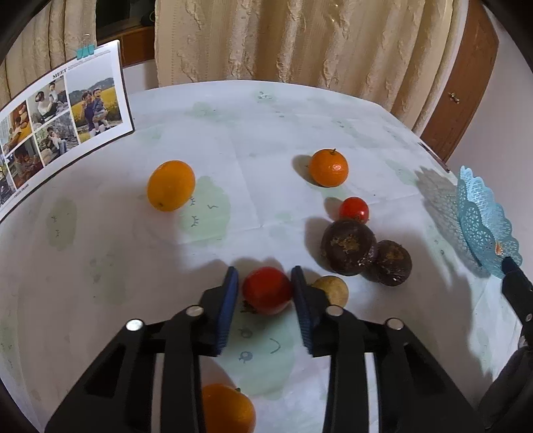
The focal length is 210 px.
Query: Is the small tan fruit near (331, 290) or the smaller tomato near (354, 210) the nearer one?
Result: It looks like the small tan fruit is nearer.
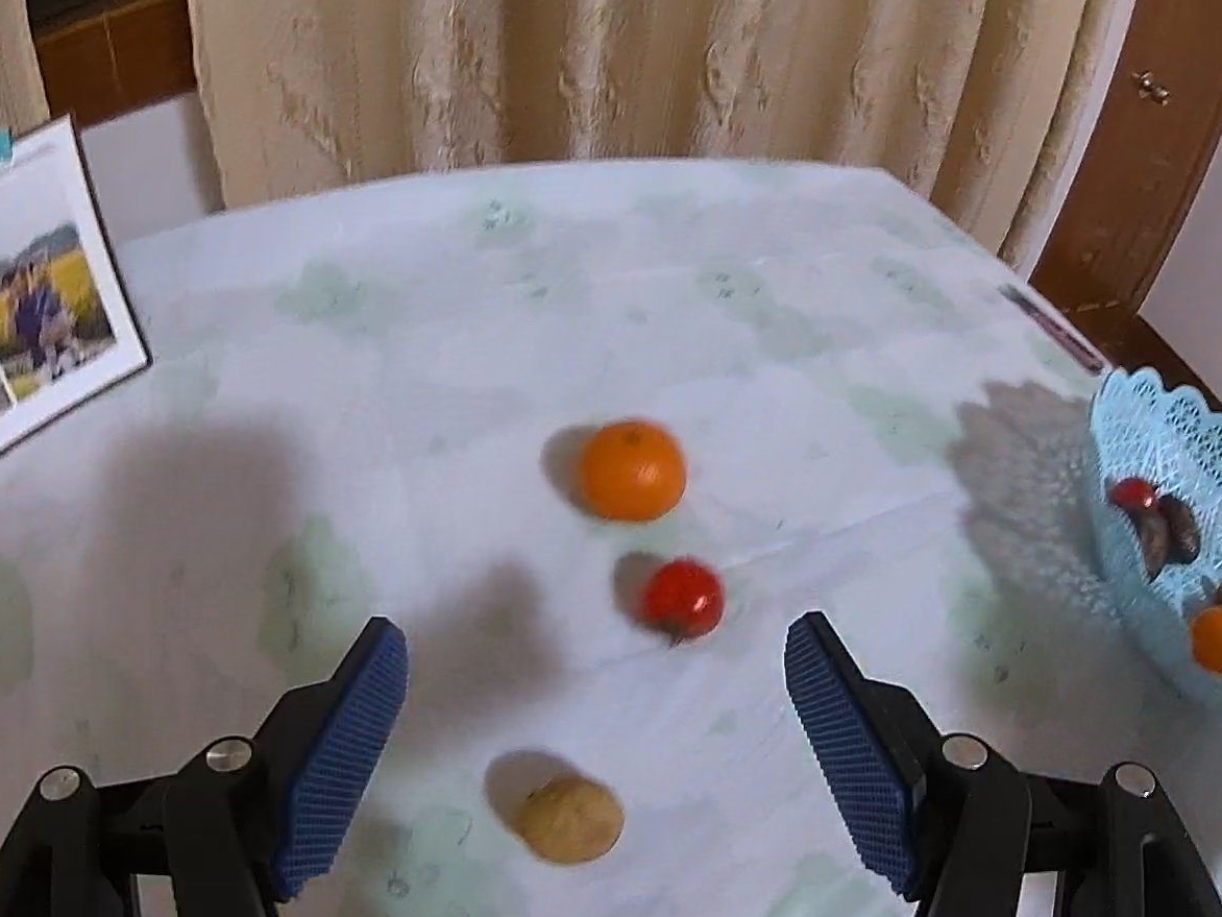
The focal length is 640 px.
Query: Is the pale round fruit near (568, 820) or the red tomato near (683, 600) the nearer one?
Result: It looks like the pale round fruit is nearer.
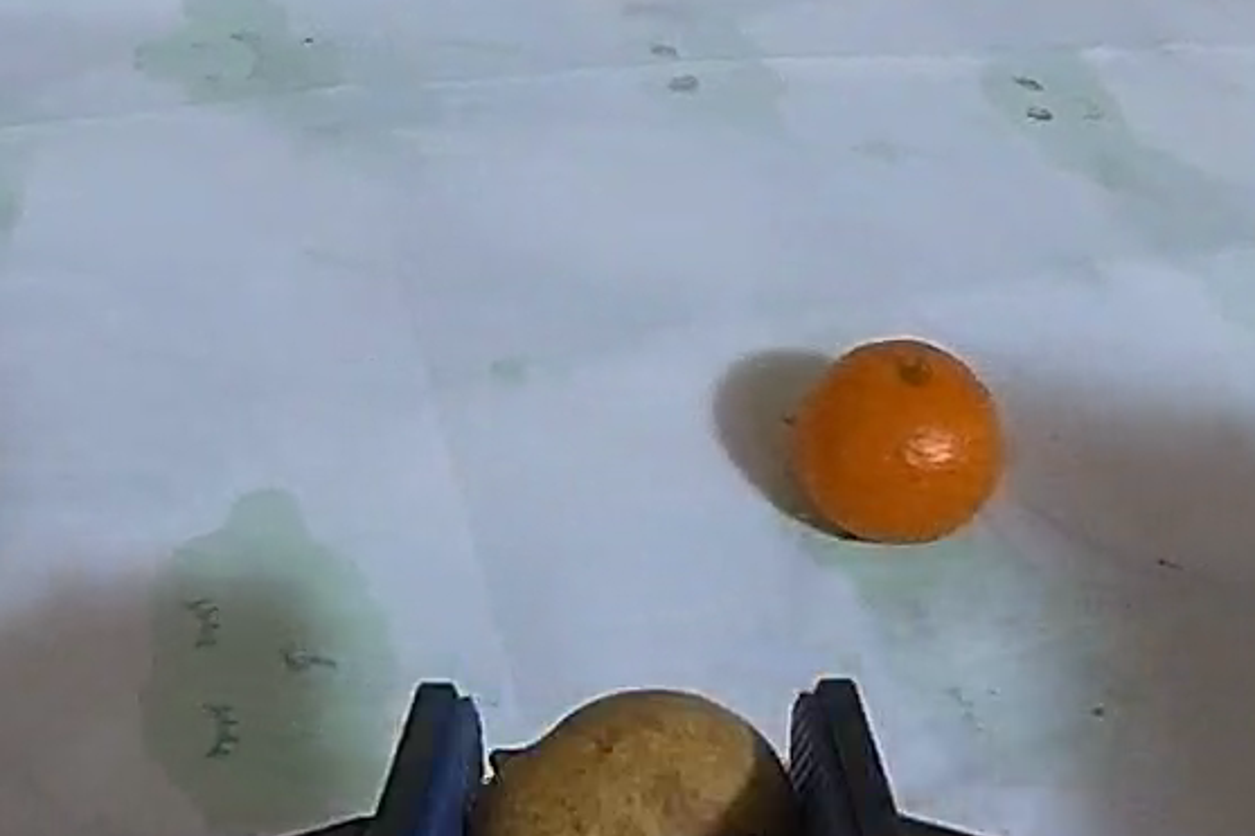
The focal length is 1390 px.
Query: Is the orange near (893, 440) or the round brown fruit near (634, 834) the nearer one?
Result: It looks like the round brown fruit is nearer.
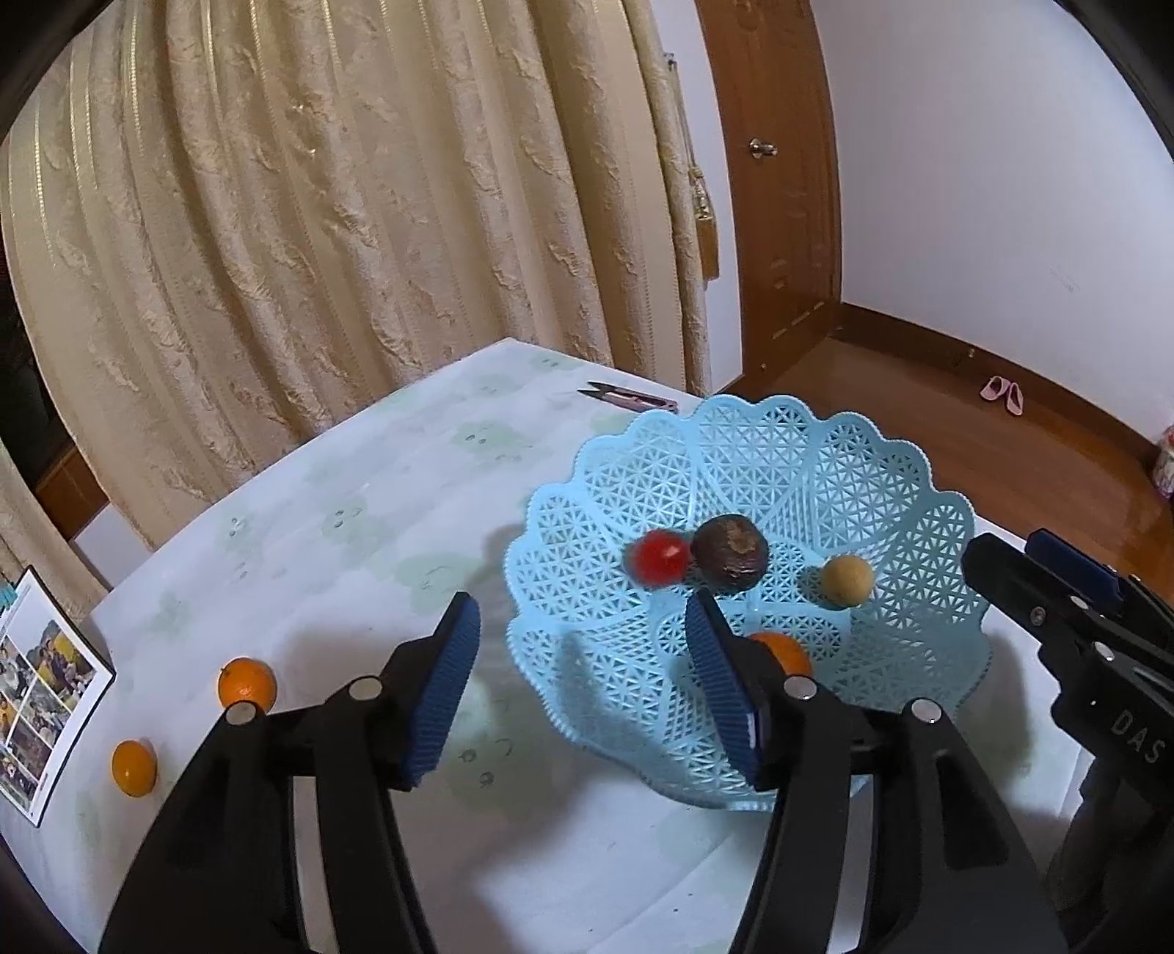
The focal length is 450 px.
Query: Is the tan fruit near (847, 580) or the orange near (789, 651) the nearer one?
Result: It looks like the orange is nearer.
